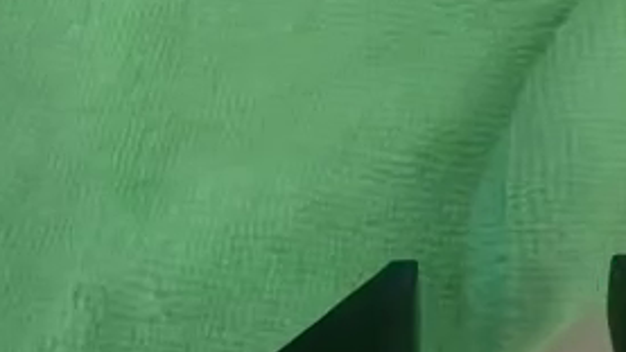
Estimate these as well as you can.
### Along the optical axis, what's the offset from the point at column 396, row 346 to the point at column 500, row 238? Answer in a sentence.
The additional distance from the camera to the point at column 500, row 238, beyond the point at column 396, row 346, is 4.2 cm.

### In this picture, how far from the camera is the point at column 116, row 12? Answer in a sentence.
The depth of the point at column 116, row 12 is 15.7 cm.

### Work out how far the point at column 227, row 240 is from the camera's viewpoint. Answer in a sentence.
Relative to the camera, the point at column 227, row 240 sits at a depth of 14.1 cm.

